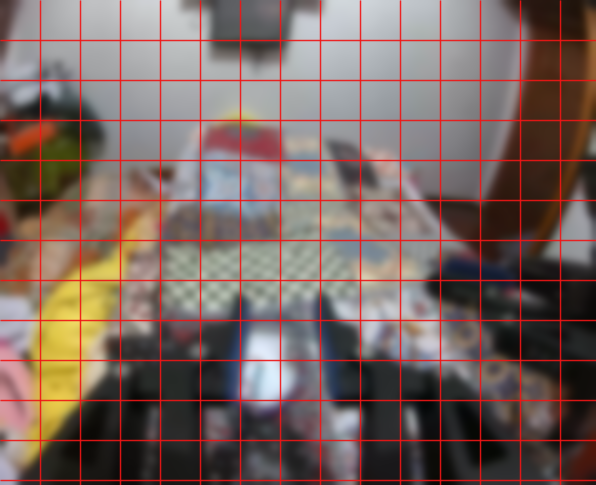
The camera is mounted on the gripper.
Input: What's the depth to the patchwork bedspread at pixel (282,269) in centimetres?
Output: Approx. 35 centimetres
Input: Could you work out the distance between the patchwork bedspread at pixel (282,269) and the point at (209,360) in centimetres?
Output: Approx. 27 centimetres
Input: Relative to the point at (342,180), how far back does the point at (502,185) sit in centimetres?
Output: Approx. 90 centimetres
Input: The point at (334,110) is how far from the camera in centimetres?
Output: Approx. 140 centimetres
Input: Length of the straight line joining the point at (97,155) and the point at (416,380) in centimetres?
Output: Approx. 186 centimetres
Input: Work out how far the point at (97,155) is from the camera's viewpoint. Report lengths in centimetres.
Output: Approx. 124 centimetres
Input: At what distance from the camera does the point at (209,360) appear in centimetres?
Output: Approx. 7 centimetres
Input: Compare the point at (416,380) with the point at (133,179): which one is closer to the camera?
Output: The point at (416,380)
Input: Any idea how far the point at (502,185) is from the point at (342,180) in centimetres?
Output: Approx. 183 centimetres
